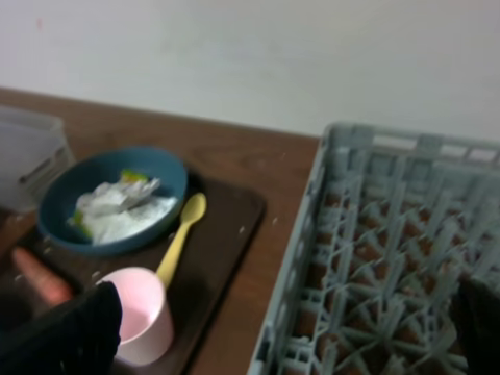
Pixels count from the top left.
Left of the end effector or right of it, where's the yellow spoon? Left.
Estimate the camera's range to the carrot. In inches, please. 15.5 inches.
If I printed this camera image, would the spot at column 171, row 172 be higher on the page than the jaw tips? Yes.
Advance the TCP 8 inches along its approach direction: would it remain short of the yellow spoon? Yes.
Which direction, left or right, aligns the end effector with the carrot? Left.
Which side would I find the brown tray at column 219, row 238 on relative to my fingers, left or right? Left.
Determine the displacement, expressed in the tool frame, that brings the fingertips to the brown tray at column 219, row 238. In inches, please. Left 3.4 inches, down 7.5 inches, forward 12.9 inches.
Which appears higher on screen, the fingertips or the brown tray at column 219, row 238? The brown tray at column 219, row 238.
